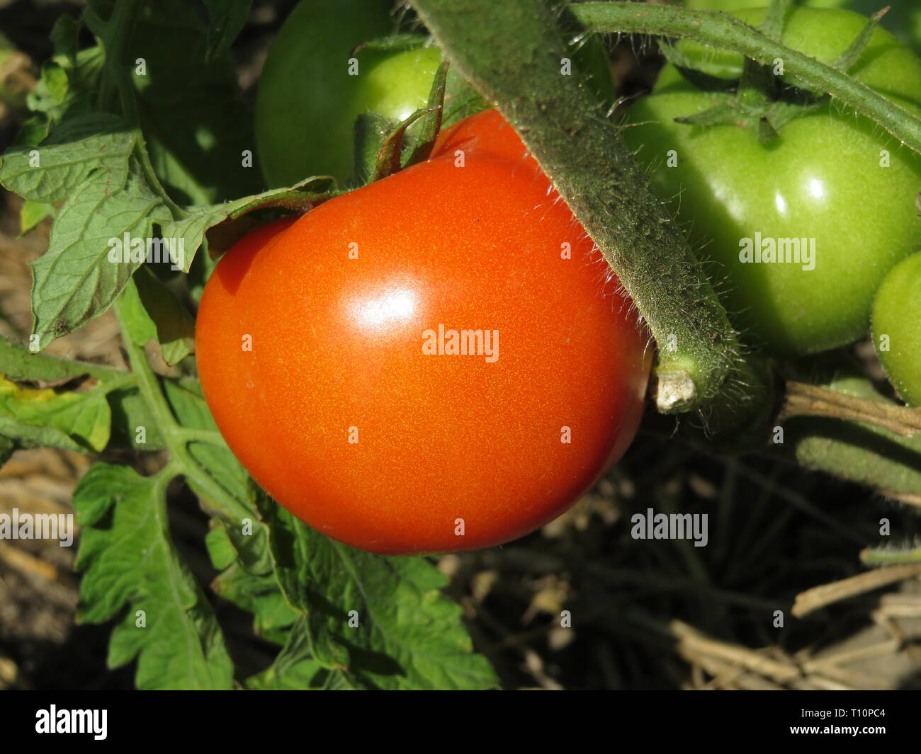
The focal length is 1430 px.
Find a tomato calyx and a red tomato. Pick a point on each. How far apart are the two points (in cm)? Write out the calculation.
Tomato calyx: pixel (761, 86), depth ≈ 25.2 cm
Red tomato: pixel (396, 362), depth ≈ 21.8 cm
Difference in the image plane ≈ 8.0 cm
Depth difference = 25.2 − 21.8 = 3.4 cm
Total distance = √(difference in the image plane² + depth difference²) = √(8.0² + 3.4²) = 8.7 cm
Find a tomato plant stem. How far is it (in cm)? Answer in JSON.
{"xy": [177, 431], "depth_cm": 27.8}
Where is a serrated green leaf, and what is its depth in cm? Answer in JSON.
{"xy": [372, 612], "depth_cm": 27.6}
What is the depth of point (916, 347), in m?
0.250
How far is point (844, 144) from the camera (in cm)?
25.2
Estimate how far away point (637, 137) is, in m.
0.266
